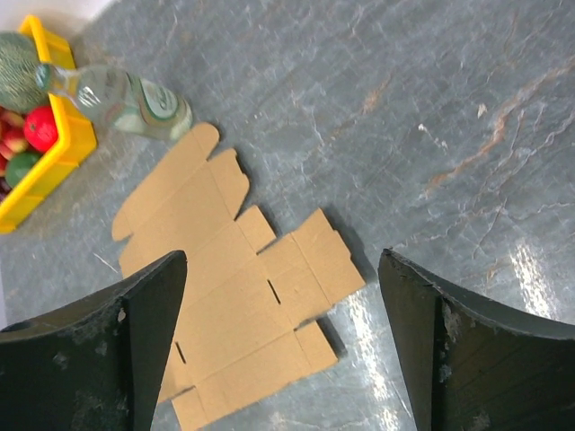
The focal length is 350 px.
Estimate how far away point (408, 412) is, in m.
0.32
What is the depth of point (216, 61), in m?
0.44
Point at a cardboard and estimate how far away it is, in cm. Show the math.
Pixel: (243, 343)
Opposite edges: (171, 150), (283, 386)
Size in the image = √((283 − 171)² + (386 − 150)²) = 261 px
Actual size ≈ 32.7 cm
Distance from the camera = focal length × actual size ÷ size in the image = 350 × 32.7 ÷ 261 = 43.9 cm
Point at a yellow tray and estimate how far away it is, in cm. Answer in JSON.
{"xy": [75, 144], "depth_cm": 52.7}
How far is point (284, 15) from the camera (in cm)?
38.7
